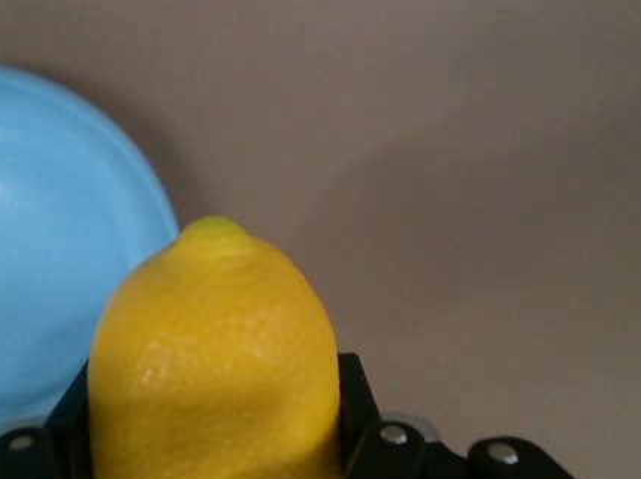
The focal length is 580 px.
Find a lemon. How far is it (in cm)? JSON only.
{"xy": [215, 381], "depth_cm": 11.1}
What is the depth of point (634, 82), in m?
0.29
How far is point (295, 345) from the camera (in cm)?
11.9
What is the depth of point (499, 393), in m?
0.30
